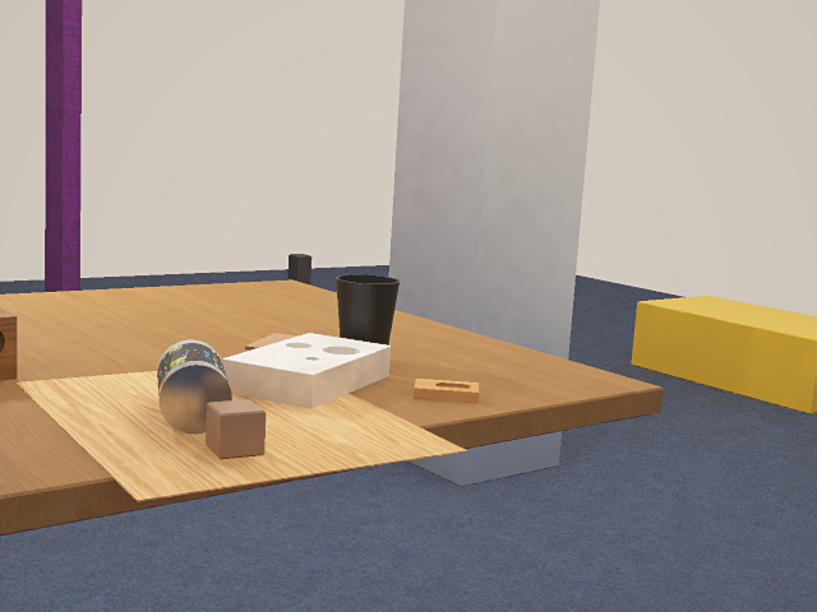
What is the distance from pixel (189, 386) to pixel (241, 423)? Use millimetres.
74 millimeters
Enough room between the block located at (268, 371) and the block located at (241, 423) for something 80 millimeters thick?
Yes
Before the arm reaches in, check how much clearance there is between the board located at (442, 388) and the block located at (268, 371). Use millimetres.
43 millimeters
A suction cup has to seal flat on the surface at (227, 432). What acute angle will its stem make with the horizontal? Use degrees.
0 degrees
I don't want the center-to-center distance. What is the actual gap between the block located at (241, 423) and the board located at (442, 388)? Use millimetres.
215 millimeters
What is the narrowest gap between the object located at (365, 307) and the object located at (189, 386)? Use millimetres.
192 millimeters
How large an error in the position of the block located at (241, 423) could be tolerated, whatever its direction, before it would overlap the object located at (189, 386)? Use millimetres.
26 millimeters
